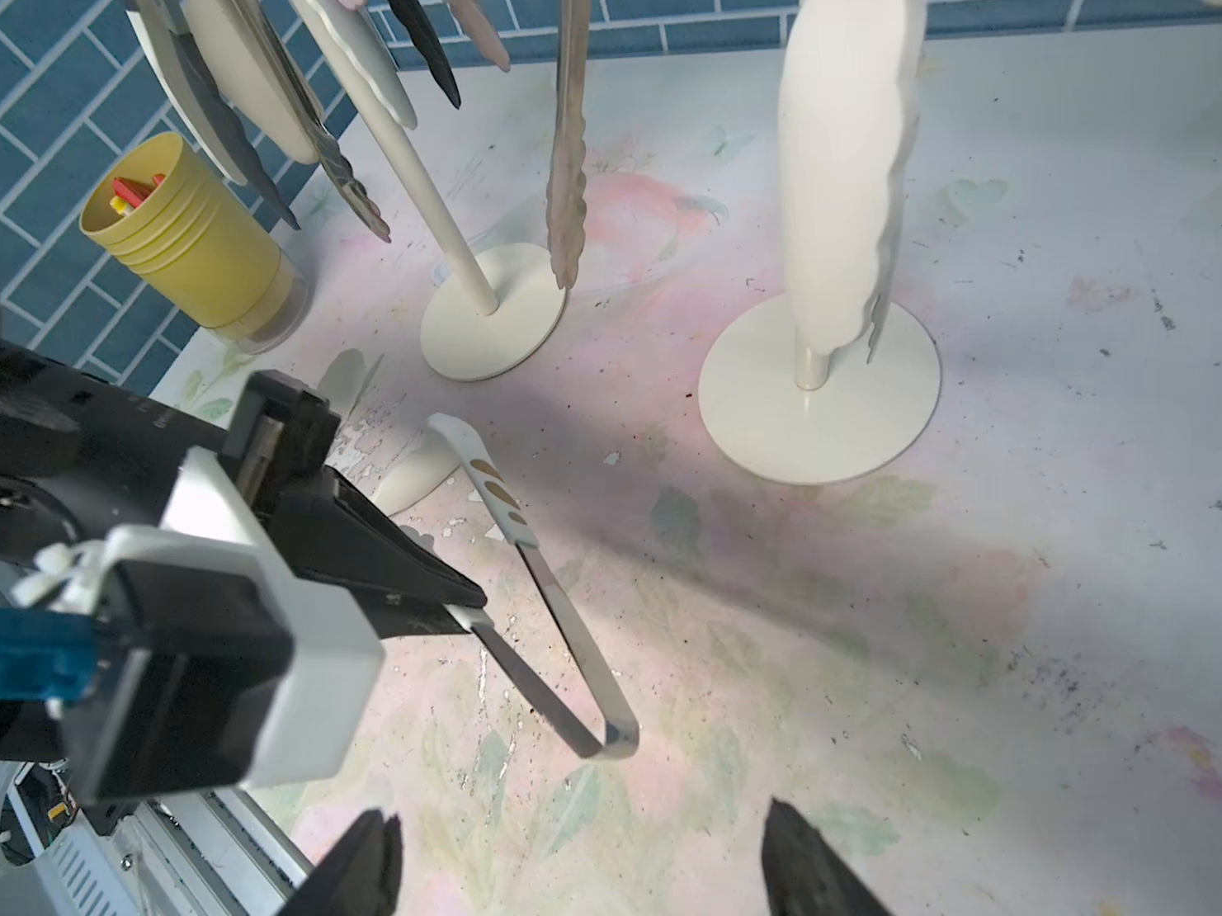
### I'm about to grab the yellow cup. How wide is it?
approx. 107 mm

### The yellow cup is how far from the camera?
approx. 489 mm

